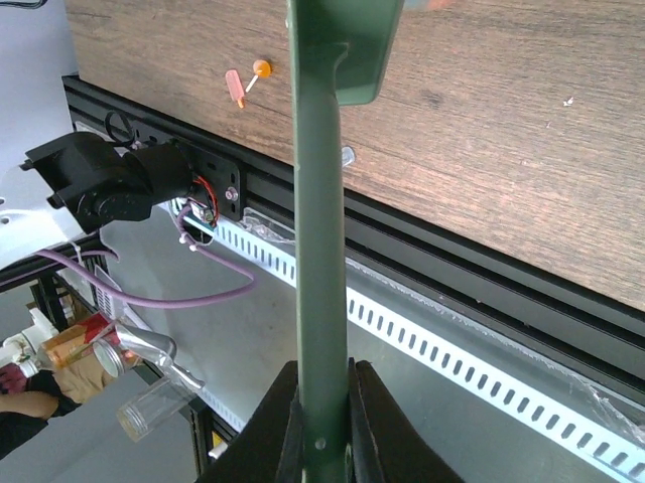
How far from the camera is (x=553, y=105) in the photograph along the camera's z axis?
0.22 meters

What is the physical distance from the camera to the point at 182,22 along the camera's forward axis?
38.6 centimetres

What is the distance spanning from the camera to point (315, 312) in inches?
2.87

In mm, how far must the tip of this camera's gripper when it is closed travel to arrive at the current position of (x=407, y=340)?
279

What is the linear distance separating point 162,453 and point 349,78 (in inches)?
142.82

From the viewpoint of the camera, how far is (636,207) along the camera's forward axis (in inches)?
8.60

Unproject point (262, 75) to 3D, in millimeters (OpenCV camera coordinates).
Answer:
(-51, -145, 342)

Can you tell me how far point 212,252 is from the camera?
50.7 centimetres

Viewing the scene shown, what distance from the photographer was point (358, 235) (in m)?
0.35

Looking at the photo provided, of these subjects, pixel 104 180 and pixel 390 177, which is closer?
pixel 390 177

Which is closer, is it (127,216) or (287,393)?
(287,393)

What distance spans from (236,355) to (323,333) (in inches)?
21.16

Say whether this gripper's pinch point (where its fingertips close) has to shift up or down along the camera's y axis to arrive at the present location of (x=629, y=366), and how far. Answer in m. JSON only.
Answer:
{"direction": "down", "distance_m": 0.046}

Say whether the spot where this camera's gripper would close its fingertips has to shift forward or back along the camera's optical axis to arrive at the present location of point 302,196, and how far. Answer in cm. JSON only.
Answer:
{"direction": "back", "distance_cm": 1.9}

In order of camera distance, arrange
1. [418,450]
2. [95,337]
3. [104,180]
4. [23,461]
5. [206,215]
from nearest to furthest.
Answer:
[418,450]
[104,180]
[206,215]
[95,337]
[23,461]

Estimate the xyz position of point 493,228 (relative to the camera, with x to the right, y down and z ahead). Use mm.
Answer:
(121, -9, 273)

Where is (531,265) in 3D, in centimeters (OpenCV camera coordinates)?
(14.6, 1.6, 26.9)

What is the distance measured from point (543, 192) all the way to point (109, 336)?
820mm

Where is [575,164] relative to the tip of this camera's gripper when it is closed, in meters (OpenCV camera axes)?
(0.148, -0.080, 0.133)

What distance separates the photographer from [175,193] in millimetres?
441

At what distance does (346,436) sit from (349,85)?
89 mm

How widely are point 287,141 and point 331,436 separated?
0.32m

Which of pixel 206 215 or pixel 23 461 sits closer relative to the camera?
pixel 206 215

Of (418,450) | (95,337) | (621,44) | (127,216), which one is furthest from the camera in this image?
(95,337)

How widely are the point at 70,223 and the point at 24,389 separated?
168.4 centimetres

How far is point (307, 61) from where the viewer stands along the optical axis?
0.266ft

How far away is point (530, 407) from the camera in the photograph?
0.30 meters
